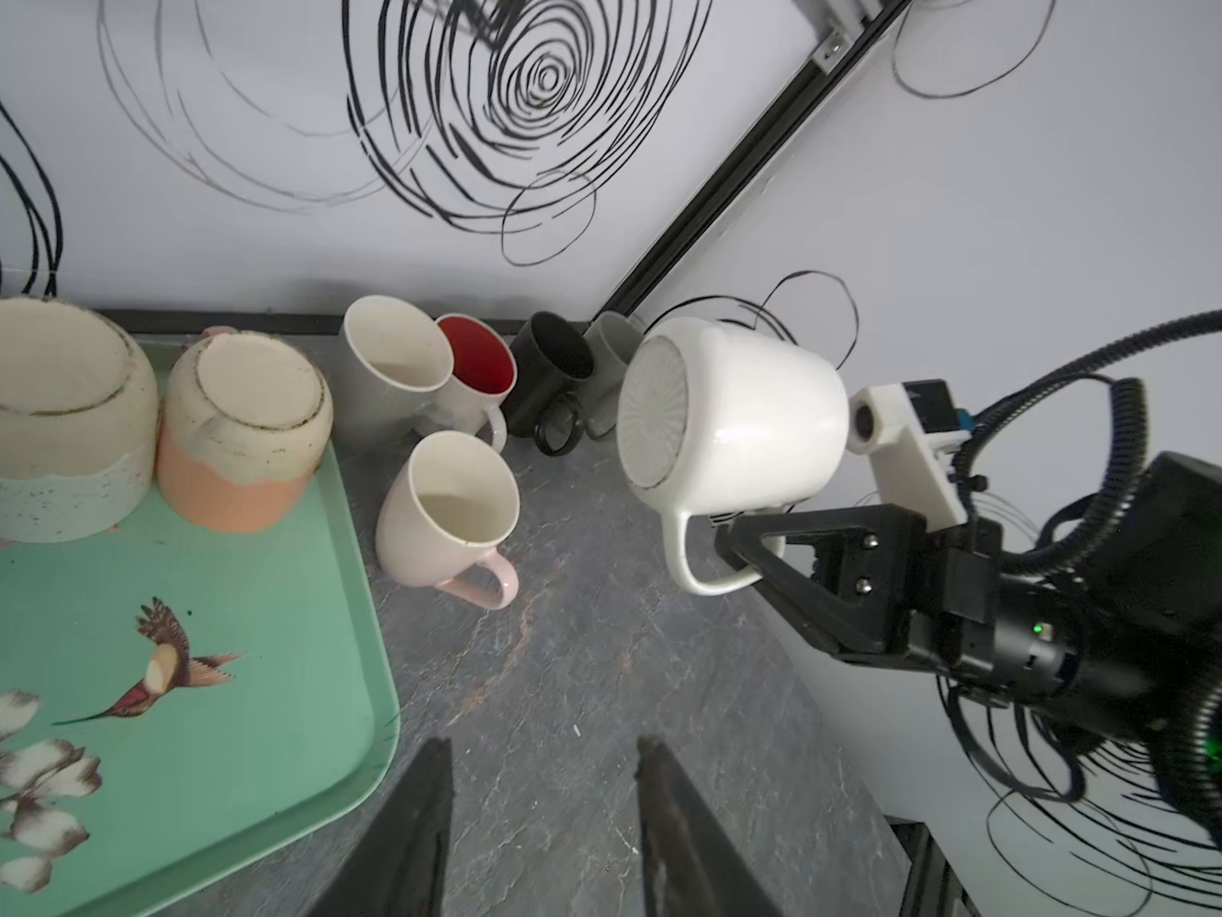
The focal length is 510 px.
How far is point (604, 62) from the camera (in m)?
0.436
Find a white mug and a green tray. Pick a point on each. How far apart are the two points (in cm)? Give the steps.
White mug: at (731, 406), depth ≈ 22.1 cm
Green tray: at (247, 759), depth ≈ 28.4 cm
Difference in the image plane ≈ 30.2 cm
Depth difference = 28.4 - 22.1 = 6.3 cm
Straight-line distance = √(difference in the image plane² + depth difference²) = √(30.2² + 6.3²) = 30.9 cm
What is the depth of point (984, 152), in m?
0.488
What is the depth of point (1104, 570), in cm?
22.4
